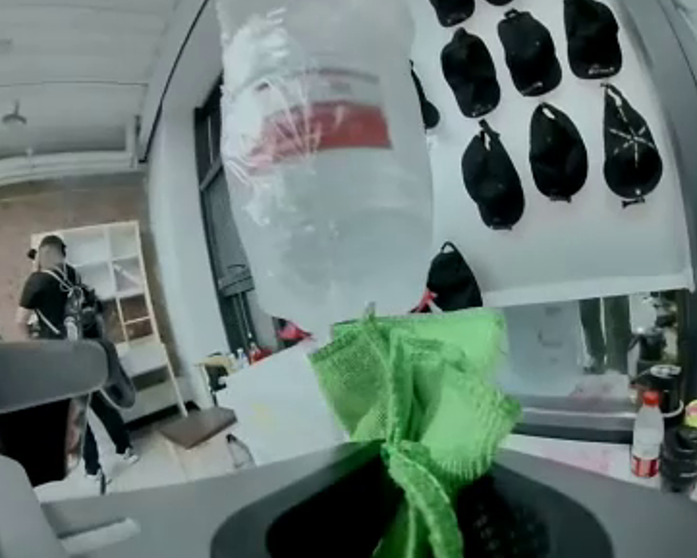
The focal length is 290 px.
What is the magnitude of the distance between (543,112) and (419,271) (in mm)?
602

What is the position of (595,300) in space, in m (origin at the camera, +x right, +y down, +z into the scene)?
(0.642, 0.047, 0.593)

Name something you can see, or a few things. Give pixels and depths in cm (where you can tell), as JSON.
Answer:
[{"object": "cloth", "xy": [418, 404]}, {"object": "bottle", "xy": [327, 153], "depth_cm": 28.7}]

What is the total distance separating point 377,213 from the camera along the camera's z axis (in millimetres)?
298

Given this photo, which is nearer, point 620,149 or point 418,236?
point 418,236

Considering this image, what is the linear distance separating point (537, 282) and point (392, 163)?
58.9cm

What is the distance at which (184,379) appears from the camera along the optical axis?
106.66 inches

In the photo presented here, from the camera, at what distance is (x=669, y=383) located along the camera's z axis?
33.7 cm

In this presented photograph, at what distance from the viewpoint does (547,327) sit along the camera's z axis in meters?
0.70

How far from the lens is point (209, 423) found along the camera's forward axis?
131.3 cm

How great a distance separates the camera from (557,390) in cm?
70.9

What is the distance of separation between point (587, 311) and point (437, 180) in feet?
1.94

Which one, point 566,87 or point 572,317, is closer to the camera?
point 566,87

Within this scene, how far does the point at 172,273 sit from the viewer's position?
2.31 meters

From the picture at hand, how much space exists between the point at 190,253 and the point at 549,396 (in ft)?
8.17

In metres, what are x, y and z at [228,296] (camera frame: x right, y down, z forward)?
(-0.962, 0.130, 2.342)

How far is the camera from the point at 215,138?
2.29m

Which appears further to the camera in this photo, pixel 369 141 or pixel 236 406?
pixel 236 406
